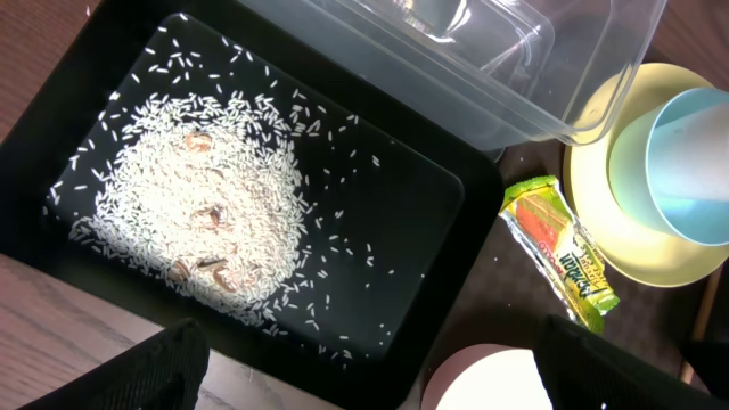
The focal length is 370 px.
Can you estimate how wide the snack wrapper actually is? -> 4.9 cm
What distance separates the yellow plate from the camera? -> 31.7 cm
